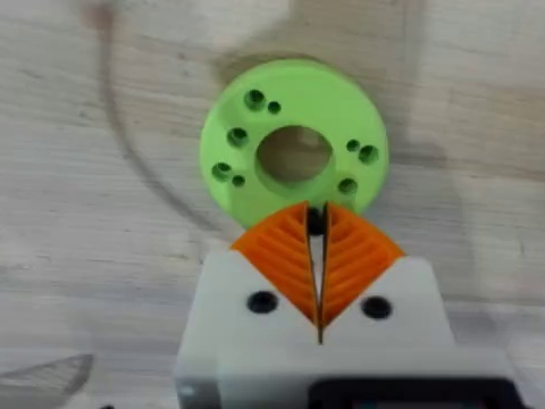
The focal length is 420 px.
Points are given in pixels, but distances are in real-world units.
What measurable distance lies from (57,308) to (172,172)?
126 millimetres

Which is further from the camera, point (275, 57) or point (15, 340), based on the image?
point (15, 340)

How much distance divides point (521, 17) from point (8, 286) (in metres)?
0.31

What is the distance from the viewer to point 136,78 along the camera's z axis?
19.7 cm

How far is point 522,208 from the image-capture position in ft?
0.73

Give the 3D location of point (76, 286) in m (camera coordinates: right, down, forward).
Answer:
(-0.117, 0.050, 0.262)

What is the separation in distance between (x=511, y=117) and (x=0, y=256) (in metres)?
0.29

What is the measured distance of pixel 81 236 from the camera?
244 mm

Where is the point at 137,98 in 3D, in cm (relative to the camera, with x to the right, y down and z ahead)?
(-6.3, -5.0, 20.2)

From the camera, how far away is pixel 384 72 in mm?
190

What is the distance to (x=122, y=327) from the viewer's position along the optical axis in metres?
0.28

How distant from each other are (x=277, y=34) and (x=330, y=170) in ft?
0.22

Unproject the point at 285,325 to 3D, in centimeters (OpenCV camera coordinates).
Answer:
(0.4, 3.8, 13.0)

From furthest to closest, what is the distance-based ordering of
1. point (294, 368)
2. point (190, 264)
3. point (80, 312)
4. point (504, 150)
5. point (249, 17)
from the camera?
point (80, 312) > point (190, 264) > point (504, 150) > point (249, 17) > point (294, 368)

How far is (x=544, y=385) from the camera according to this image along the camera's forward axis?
29.7 centimetres

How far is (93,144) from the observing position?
0.706 feet

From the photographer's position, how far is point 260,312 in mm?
137

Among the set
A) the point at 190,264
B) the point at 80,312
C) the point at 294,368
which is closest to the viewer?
the point at 294,368

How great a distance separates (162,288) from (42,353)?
10.4cm

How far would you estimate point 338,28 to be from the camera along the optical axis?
0.596ft

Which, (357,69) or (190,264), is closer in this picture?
(357,69)

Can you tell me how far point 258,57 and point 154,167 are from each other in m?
0.08

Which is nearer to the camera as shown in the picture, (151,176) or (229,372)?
(229,372)
